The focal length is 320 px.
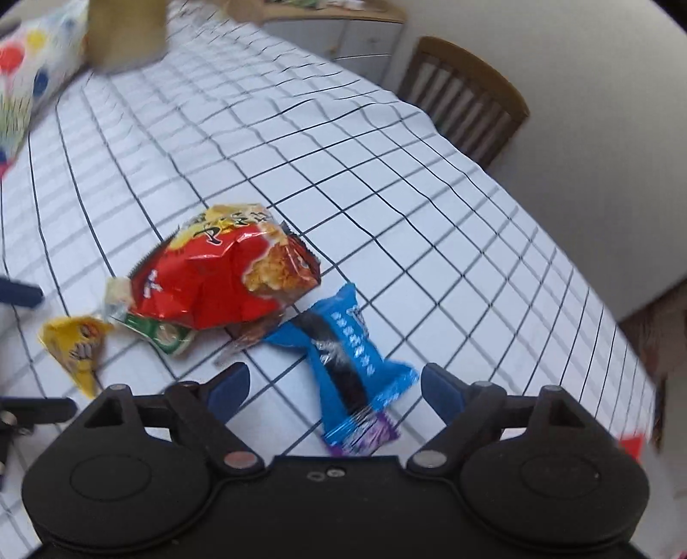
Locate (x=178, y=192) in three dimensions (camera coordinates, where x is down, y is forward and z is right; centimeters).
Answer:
(-8.4, 23.5, -13.2)

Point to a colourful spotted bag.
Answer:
(25, 64)

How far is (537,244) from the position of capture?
0.33 meters

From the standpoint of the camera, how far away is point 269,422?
17.6 centimetres

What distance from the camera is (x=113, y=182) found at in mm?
221

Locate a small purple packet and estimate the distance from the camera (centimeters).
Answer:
[373,436], 17.9 centimeters

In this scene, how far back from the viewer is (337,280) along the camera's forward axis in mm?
235

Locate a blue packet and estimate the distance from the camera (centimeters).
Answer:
(343, 344), 17.7 centimeters

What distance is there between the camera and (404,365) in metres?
0.19

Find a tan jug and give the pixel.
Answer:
[125, 30]

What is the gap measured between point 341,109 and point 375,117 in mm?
44

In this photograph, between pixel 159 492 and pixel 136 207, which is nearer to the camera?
pixel 159 492

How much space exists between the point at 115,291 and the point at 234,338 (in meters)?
0.08

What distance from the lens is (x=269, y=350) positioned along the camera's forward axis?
0.646 ft

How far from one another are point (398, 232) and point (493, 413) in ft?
0.72

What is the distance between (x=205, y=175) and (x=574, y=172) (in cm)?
100.4

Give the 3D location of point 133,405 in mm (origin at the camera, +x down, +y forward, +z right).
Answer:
(30, 71, -56)

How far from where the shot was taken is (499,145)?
0.75 meters

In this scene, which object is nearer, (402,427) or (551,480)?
(551,480)

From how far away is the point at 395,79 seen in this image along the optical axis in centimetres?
93.1

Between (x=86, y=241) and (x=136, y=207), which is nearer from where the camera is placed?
(x=86, y=241)
